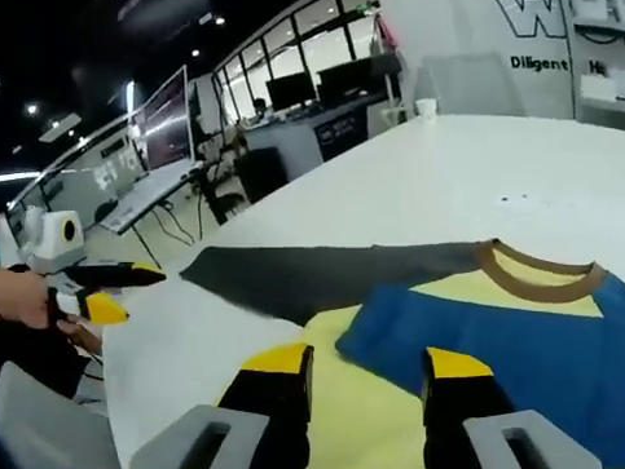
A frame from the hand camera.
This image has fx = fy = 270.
Taking depth into account, the spot at (216,315) and the brown collar seen at (540,269) are 0.370 meters apart.
From the viewpoint of this photo, the brown collar seen at (540,269) is 0.198 meters away.
Of the spot at (175,389) and the spot at (216,315), the lower depth value goes to the spot at (175,389).
The spot at (372,459) is at a depth of 0.134 meters.
